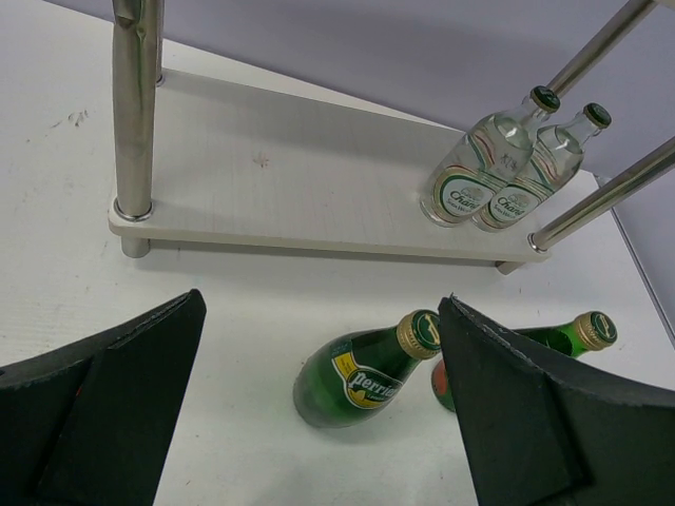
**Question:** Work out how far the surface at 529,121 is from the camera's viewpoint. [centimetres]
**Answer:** Roughly 36.2 cm.

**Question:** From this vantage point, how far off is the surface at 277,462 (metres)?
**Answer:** 0.347 m, roughly.

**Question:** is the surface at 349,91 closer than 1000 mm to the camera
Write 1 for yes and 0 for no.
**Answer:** 1

